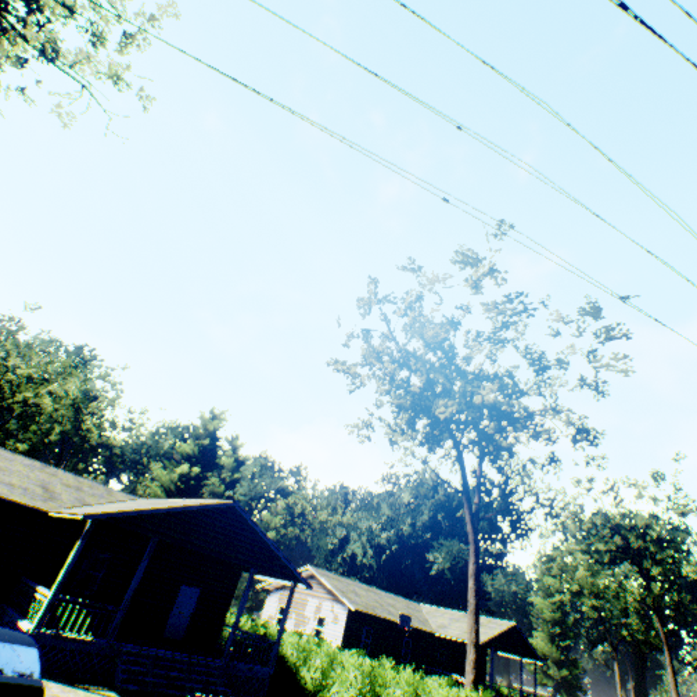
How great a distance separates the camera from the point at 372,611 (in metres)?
35.3

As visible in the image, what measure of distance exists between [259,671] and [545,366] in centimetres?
1972

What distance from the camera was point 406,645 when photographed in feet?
135

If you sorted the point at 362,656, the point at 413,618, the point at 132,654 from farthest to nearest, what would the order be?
the point at 413,618
the point at 362,656
the point at 132,654

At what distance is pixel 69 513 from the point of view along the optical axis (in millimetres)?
17757

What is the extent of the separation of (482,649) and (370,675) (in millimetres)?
29516

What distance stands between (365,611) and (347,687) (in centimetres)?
1233

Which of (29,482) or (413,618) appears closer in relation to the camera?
(29,482)

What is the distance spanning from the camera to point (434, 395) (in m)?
26.0

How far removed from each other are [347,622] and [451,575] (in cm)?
2628

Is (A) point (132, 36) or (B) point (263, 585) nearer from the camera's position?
(A) point (132, 36)

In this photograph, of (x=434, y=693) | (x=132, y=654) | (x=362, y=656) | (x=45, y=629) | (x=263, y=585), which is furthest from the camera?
(x=263, y=585)

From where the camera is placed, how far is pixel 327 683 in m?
24.8

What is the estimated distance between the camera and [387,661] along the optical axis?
2214 centimetres

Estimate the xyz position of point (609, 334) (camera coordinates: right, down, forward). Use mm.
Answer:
(12620, -732, 20759)

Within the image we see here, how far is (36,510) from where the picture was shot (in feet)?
64.3

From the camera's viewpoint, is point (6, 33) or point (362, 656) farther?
point (362, 656)

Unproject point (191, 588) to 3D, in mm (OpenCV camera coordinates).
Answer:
(-7937, 12180, 24379)

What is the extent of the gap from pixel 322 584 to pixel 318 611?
6.26 feet

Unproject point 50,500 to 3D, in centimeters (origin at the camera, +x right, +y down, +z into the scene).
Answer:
(-1294, 654, 2074)

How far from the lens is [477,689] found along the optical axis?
21318 millimetres

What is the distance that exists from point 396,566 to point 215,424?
31.1m

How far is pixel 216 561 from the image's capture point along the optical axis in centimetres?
2395
